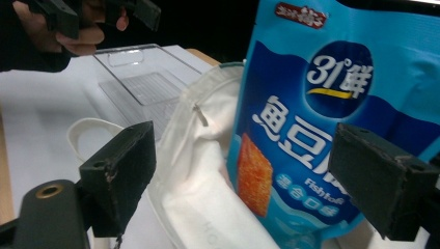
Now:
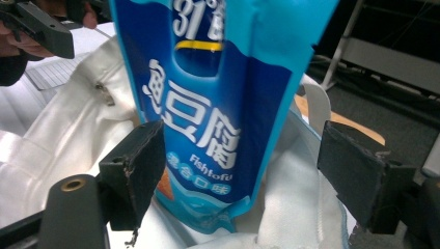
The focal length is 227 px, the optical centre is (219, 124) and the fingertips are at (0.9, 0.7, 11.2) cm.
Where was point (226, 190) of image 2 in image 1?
[334, 212]
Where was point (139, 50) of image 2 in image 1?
[261, 87]
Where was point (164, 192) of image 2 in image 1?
[253, 208]
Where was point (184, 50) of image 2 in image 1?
[317, 95]
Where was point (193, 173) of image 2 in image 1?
[306, 194]
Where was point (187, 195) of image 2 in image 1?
[289, 213]
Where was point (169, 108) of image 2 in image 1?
[290, 138]
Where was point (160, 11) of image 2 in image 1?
[297, 63]
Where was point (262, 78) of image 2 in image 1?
[404, 128]
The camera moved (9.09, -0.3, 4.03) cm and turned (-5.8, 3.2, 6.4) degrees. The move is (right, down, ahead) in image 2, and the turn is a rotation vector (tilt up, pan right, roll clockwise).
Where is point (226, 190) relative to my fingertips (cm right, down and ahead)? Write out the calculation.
Match in image 1: (334, 212)
Lens distortion: small
Without the rotation = (334, 212) rotated by (5.8, -3.2, -6.4) degrees = (323, 173)
Parallax in x = 323 - 226 = 97 px
Pixels from centre = 323 - 219 = 104 px
Depth = (focal length · move right - pixels from centre · move ahead) / parallax = (227 · 9.09 - 104 · 4.03) / 97 = (2063.43 - 419.12) / 97 = 1644.31 / 97 = 17.0 cm
Right of the camera = (x - centre x) · depth / focal length = (226 - 219) · 17.0 / 227 = 0.5 cm
Down from the camera = (y - centre y) · depth / focal length = (190 - 124) · 17.0 / 227 = 4.9 cm
From the fingertips = (right, down, depth) - fingertips = (0.5, 4.9, 17.0) - (0.9, 0.7, 11.2) = (-0.4, 4.2, 5.8) cm
Is that point where the fingertips would close? no
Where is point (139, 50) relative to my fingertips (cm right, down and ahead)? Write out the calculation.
Match in image 1: (261, 87)
Lens distortion: small
Without the rotation = (261, 87) rotated by (5.8, -3.2, -6.4) degrees = (243, 60)
Parallax in x = 243 - 139 = 104 px
Pixels from centre = 243 - 219 = 24 px
Depth = (focal length · move right - pixels from centre · move ahead) / parallax = (227 · 9.09 - 24 · 4.03) / 104 = (2063.43 - 96.72) / 104 = 1966.71 / 104 = 18.9 cm
Right of the camera = (x - centre x) · depth / focal length = (139 - 219) · 18.9 / 227 = -6.7 cm
Down from the camera = (y - centre y) · depth / focal length = (50 - 124) · 18.9 / 227 = -6.2 cm
From the fingertips = (right, down, depth) - fingertips = (-6.7, -6.2, 18.9) - (0.9, 0.7, 11.2) = (-7.6, -6.9, 7.7) cm
Is that point where the fingertips would close? no
